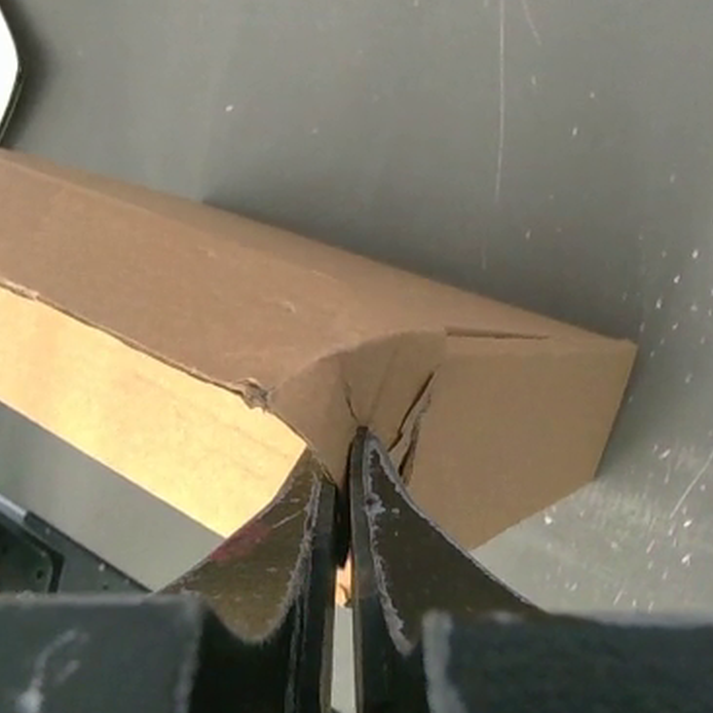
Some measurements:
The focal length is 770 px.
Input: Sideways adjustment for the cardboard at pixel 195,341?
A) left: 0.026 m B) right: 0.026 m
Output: A
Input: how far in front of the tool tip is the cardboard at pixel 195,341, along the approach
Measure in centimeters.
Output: 0.8 cm
